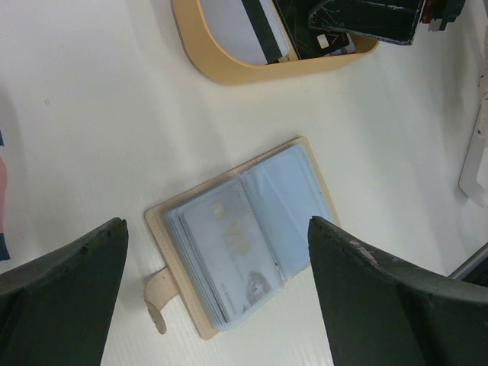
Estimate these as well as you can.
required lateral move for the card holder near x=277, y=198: right
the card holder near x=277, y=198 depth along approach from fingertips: 0.081 metres
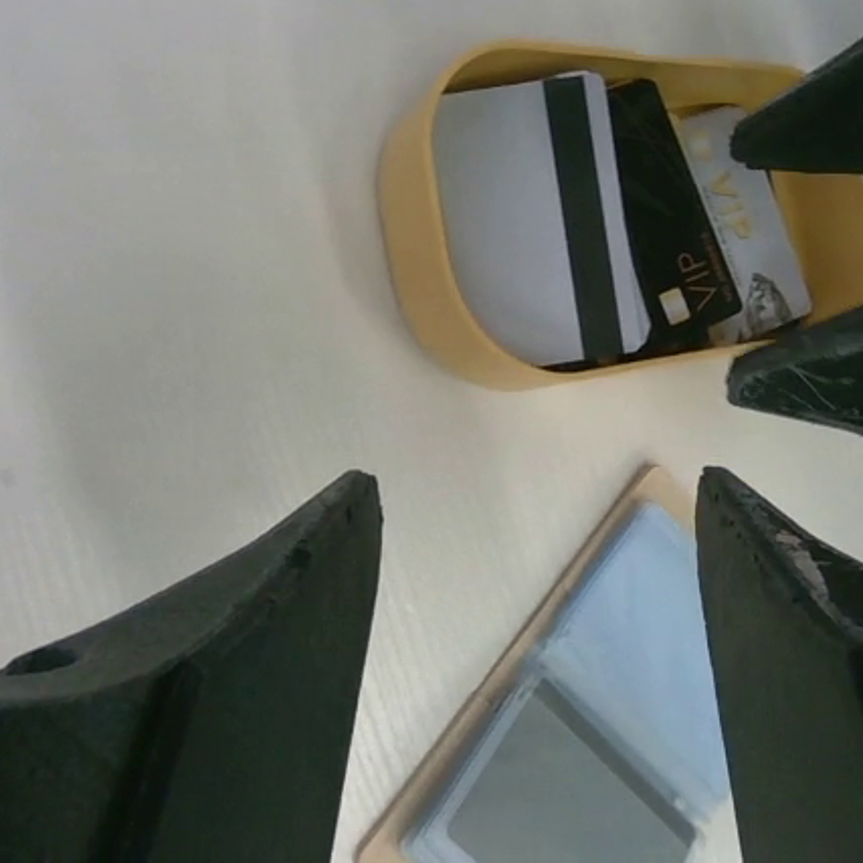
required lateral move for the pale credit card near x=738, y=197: right
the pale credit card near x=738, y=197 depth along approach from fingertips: 0.187 metres
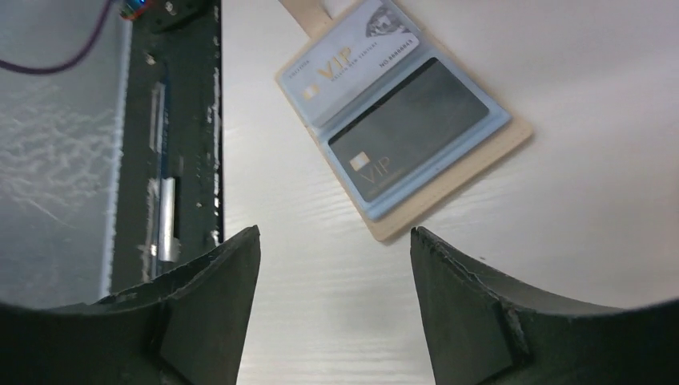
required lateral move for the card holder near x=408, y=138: right
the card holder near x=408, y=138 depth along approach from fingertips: 0.076 metres
